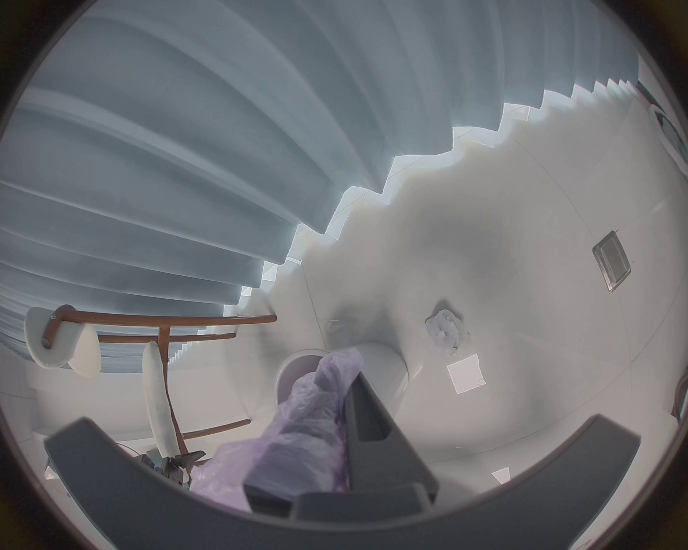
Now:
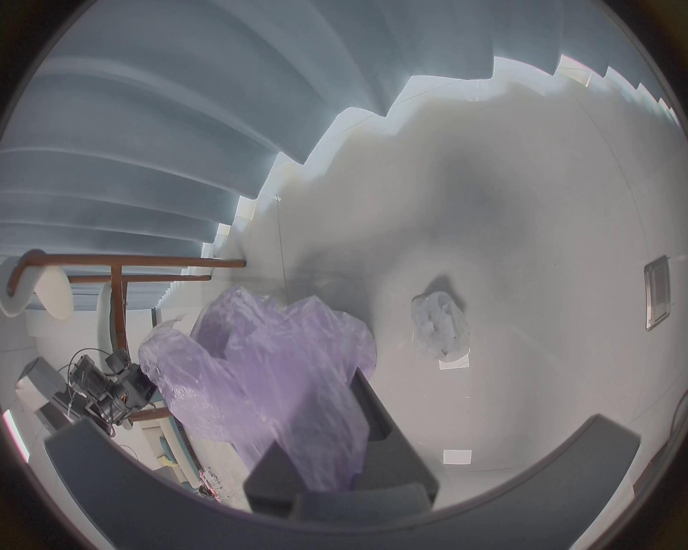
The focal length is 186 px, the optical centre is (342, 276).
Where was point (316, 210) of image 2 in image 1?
[339, 269]
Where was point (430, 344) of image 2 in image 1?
[445, 346]
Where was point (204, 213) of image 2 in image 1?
[233, 278]
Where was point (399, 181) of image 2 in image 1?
[399, 240]
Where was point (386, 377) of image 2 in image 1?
[419, 384]
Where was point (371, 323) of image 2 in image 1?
[397, 345]
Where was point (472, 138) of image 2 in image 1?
[443, 200]
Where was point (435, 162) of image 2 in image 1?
[421, 223]
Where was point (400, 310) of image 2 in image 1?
[418, 330]
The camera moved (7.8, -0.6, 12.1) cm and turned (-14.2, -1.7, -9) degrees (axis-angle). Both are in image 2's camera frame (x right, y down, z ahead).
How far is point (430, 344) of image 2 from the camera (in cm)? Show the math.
In image 1: (445, 346)
Lens distortion: too large to triangulate
Depth by eye ≈ 22.8 cm
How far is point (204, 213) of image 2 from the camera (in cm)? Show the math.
In image 1: (233, 278)
Lens distortion: too large to triangulate
Depth by eye ≈ 48.2 cm
